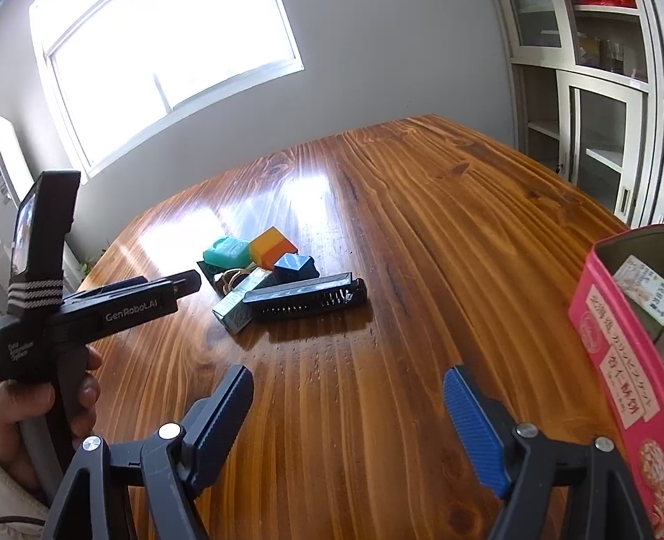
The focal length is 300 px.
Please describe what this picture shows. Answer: A small cluster of colourful objects and a long black item rests on a glossy wooden table, with dark gripper jaws in the foreground, a hand holding a black device on the left and a pink box on the right.
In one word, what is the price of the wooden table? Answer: Unknown
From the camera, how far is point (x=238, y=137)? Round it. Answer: 123 centimetres
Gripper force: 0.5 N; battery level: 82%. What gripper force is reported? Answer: The reported gripper force is 0.5 N.
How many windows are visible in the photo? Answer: One window
